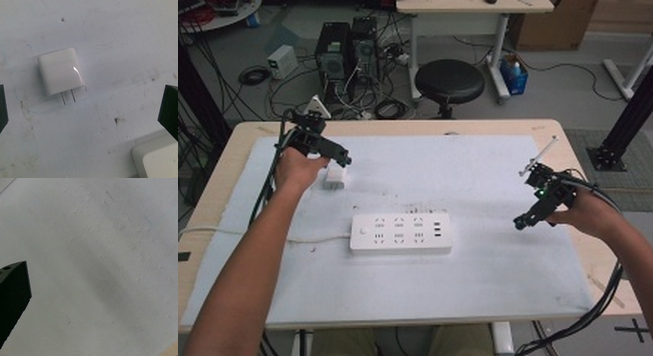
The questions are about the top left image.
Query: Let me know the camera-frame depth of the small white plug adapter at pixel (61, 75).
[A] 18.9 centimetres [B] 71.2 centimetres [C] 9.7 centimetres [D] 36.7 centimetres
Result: A
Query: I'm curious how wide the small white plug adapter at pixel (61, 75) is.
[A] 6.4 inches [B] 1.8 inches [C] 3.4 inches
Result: B
